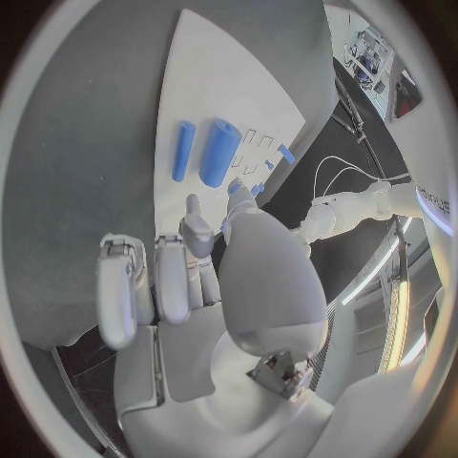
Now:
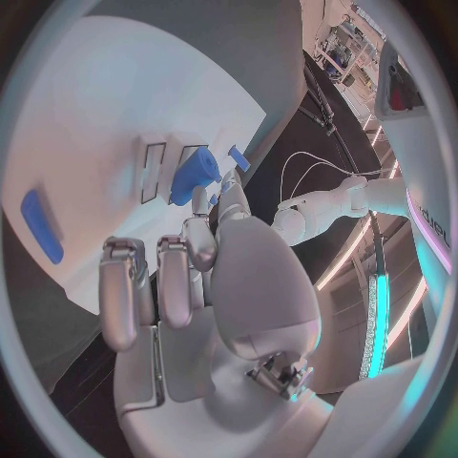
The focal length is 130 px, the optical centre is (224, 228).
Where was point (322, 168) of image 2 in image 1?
[352, 173]
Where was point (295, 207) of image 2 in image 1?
[326, 203]
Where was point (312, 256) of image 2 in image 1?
[339, 263]
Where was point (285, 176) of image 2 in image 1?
[318, 177]
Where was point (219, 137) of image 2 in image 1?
[275, 134]
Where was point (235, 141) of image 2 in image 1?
[283, 140]
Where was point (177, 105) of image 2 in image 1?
[260, 107]
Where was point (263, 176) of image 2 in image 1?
[298, 177]
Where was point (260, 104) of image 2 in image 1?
[302, 112]
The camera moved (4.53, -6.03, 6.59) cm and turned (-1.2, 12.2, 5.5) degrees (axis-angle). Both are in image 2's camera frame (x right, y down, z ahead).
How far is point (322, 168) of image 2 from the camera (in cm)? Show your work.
Match in image 1: (352, 173)
Lens distortion: too large to triangulate
Depth: about 57.0 cm
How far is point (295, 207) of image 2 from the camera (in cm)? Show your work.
Match in image 1: (326, 203)
Lens distortion: too large to triangulate
Depth: about 34.4 cm
